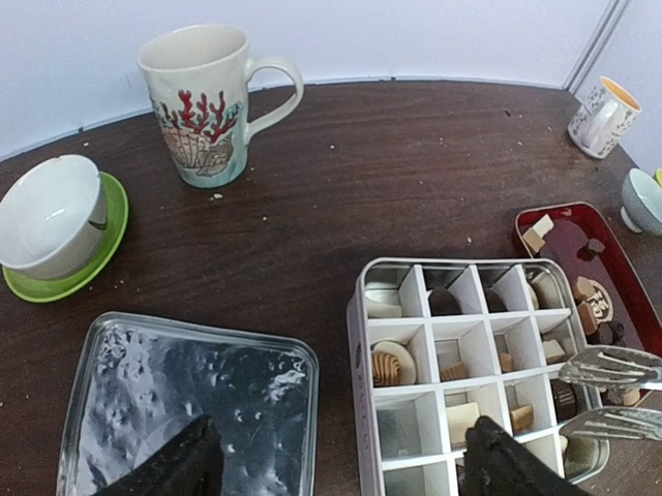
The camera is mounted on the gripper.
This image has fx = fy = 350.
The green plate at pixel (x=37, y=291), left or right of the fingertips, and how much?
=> The lateral shift required before the jaws line up with the green plate at pixel (x=37, y=291) is 10.7 inches to the left.
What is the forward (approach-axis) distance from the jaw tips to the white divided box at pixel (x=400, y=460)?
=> Ignoring sideways offset, the white divided box at pixel (x=400, y=460) is ahead of the fingertips along the tool axis by 2.0 inches.
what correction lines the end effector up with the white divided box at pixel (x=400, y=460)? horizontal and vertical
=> Depth aside, aligning with the white divided box at pixel (x=400, y=460) needs a move of 1.3 inches to the right and 3.8 inches down.
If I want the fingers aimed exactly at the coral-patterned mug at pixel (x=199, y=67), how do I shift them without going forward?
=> Aiming the tool tip at the coral-patterned mug at pixel (x=199, y=67) without moving forward requires 4.0 inches to the left and 4.9 inches up.
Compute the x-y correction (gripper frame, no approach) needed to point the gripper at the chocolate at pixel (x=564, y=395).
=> Aligning the claw with the chocolate at pixel (x=564, y=395) in the end effector's frame takes 7.2 inches to the right and 4.4 inches down.
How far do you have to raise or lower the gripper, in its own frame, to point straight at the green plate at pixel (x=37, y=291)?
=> The up/down offset of the green plate at pixel (x=37, y=291) from the tool axis, in the gripper frame, is 1.3 inches down.
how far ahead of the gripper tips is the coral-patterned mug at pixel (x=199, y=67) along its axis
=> To be level with the coral-patterned mug at pixel (x=199, y=67), the gripper must still advance 7.1 inches.
